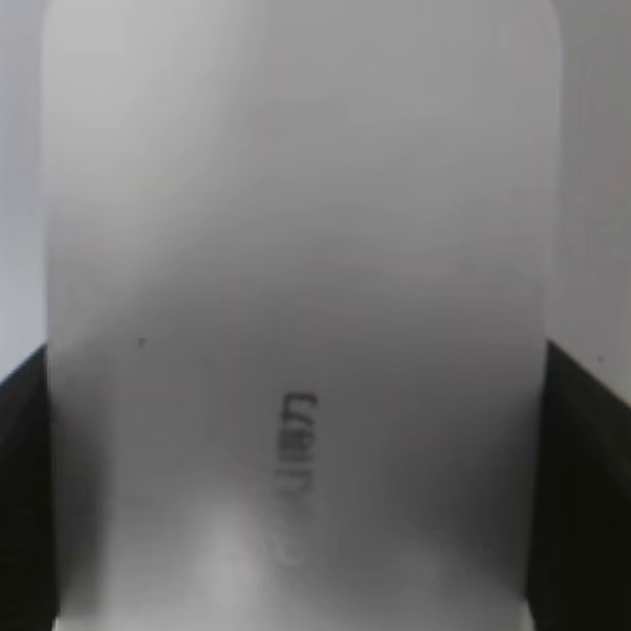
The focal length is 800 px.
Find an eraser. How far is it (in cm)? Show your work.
Position in the image: (295, 181)
Edge pixels: (48, 278), (543, 278)
Apparent span = 543 − 48 = 495 px
Physical span ≈ 6.0 cm
Distance = focal length × physical span / apparent span = 800 × 6.0 / 495 = 9.7 cm
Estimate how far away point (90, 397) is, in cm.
9.8
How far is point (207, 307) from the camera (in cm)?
9.7
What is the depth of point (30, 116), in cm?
15.3
